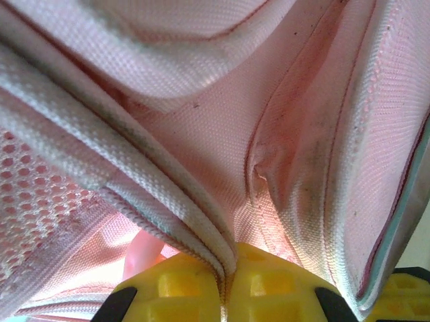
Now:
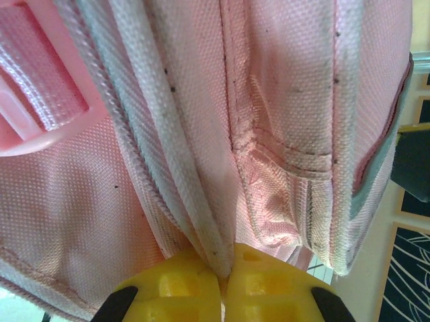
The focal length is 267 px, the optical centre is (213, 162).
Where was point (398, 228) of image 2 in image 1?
out of view
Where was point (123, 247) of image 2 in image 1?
hidden
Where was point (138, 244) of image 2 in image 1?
hidden
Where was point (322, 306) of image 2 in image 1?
on the gripper
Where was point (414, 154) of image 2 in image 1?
out of view
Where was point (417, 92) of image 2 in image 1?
out of view
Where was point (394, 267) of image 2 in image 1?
out of view
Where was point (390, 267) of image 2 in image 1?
out of view
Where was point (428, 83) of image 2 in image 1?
out of view
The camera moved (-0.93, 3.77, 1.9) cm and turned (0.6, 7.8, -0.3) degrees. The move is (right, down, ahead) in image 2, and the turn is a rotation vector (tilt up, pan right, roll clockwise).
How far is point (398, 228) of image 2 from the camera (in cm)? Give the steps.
In image 1: out of view, so can't triangulate
Depth ≈ 66.5 cm
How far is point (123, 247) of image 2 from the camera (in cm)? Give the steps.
In image 1: hidden, so can't triangulate
Depth ≈ 10.8 cm
